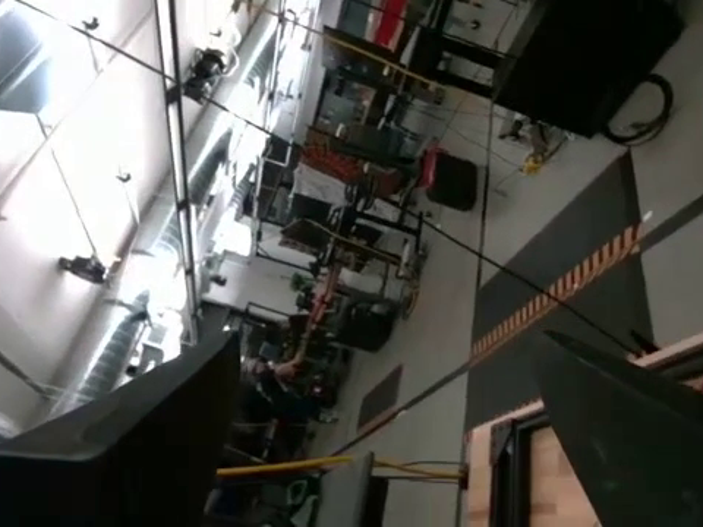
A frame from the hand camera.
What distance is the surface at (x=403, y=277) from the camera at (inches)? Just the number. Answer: 201.1
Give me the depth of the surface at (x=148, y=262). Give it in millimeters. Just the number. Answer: 4702
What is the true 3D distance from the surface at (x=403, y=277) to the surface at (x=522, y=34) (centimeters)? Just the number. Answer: 316.2
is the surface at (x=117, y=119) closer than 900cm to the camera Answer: Yep
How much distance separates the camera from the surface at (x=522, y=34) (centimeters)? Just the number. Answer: 219.5
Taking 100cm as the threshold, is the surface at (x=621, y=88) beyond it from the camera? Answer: Yep
